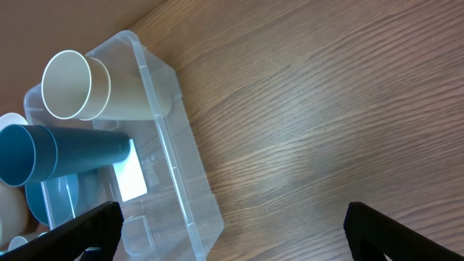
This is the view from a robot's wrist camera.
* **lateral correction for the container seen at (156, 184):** Left
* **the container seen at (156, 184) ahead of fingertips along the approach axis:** 32.7 cm
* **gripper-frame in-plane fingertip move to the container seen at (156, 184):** Left 15.5 cm, down 23.8 cm
